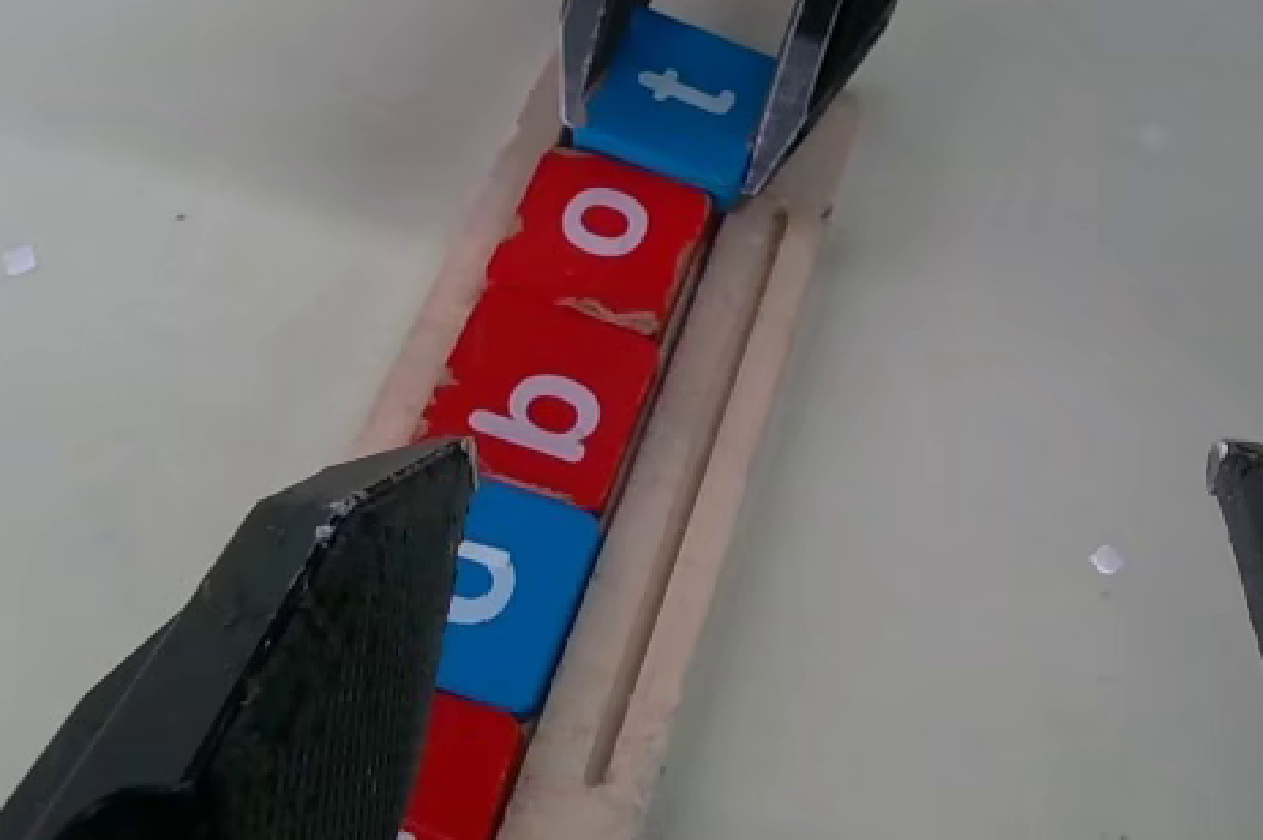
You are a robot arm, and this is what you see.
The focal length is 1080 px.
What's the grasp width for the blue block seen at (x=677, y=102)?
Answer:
2.8 cm
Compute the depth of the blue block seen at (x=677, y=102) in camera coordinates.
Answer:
19.3 cm
